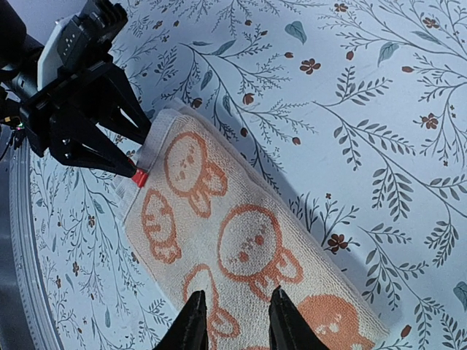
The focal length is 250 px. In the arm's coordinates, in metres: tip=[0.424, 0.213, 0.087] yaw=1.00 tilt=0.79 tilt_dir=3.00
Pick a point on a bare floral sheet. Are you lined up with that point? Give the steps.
Bare floral sheet: at (339, 96)
Going straight down, the gripper lands at: (274, 277)
Offset right in the image ≈ 0.056 m
Offset up in the image ≈ 0.127 m
Image right, in the arm's axes = (cos(yaw), sin(yaw)) = (cos(1.00), sin(1.00)) = (0.540, 0.841)
Image up, in the arm's axes = (-sin(yaw), cos(yaw)) = (-0.841, 0.540)
Move = offset right · image right + offset up · image up = 0.056 · (0.540, 0.841) + 0.127 · (-0.841, 0.540) = (-0.077, 0.116) m
New position = tip + move = (0.424, 0.213) + (-0.077, 0.116) = (0.347, 0.329) m
Distance to move = √((-0.077)² + 0.116²) = 0.139 m
Lined up (within 0.02 m)? 0.139 ≥ 0.02, so no
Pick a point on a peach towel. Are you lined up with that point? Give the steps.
Peach towel: at (208, 226)
Going straight down, the gripper lands at: (274, 277)
Offset right in the image ≈ -0.047 m
Offset up in the image ≈ 0.035 m
Image right, in the arm's axes = (cos(yaw), sin(yaw)) = (cos(1.00), sin(1.00)) = (0.540, 0.841)
Image up, in the arm's axes = (-sin(yaw), cos(yaw)) = (-0.841, 0.540)
Move = offset right · image right + offset up · image up = -0.047 · (0.540, 0.841) + 0.035 · (-0.841, 0.540) = (-0.055, -0.021) m
New position = tip + move = (0.424, 0.213) + (-0.055, -0.021) = (0.369, 0.192) m
Distance to move = √((-0.055)² + (-0.021)²) = 0.059 m
Lined up (within 0.02 m)? 0.059 ≥ 0.02, so no
